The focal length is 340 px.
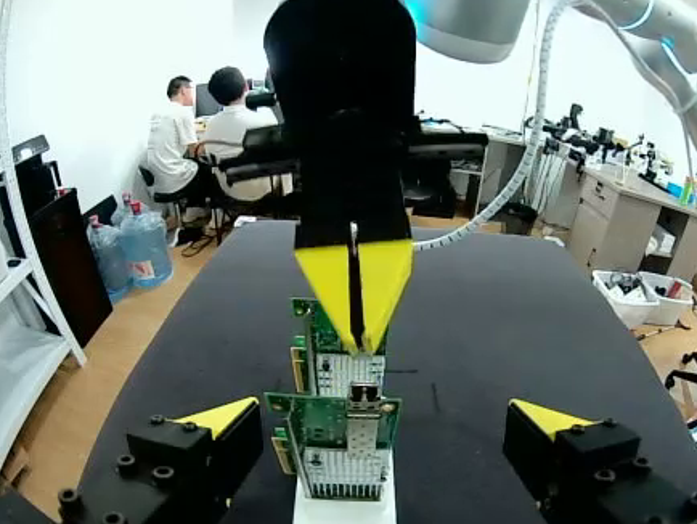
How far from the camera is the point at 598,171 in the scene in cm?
154.5

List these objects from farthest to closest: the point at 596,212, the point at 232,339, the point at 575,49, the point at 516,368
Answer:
1. the point at 575,49
2. the point at 596,212
3. the point at 232,339
4. the point at 516,368

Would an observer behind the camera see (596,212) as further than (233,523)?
Yes

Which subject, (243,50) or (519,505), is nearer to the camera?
(519,505)

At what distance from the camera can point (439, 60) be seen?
236.8 centimetres

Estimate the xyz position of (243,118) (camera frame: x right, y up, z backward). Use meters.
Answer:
(-0.620, 0.831, -1.770)

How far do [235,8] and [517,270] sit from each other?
322.4cm

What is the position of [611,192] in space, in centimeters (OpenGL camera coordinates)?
(142.0, 41.2, -141.5)

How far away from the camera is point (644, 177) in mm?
1966

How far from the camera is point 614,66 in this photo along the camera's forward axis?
1.96 meters

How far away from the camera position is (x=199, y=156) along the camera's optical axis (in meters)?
2.12

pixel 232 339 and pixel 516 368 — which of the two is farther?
pixel 232 339

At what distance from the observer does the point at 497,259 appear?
565mm

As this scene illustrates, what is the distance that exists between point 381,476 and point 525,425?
136 mm

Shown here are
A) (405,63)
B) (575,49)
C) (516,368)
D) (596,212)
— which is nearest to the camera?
(405,63)

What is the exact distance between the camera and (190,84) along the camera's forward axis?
196.7 cm

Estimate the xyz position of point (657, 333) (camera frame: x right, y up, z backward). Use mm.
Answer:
(1876, -413, -1383)

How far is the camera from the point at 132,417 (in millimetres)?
276

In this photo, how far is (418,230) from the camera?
0.66m

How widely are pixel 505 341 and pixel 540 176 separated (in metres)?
2.47

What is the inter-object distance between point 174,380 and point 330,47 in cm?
35.5

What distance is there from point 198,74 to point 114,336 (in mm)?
2492

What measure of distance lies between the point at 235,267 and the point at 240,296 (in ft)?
0.27
